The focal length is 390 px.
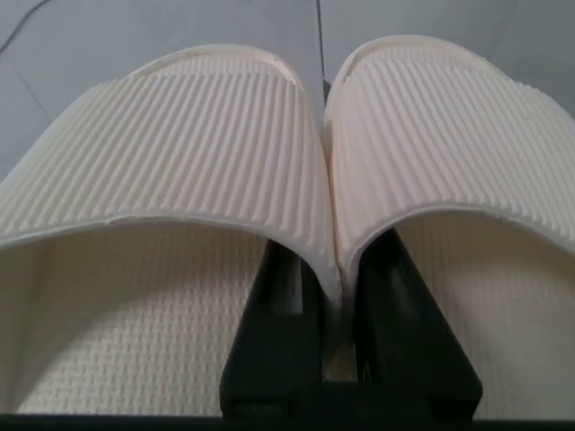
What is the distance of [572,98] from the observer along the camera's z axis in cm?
30.8

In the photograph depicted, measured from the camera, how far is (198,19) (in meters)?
0.916

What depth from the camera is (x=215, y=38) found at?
0.882 m

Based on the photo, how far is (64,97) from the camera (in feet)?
3.116

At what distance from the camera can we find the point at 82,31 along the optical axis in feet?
3.194

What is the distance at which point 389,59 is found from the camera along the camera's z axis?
148 millimetres
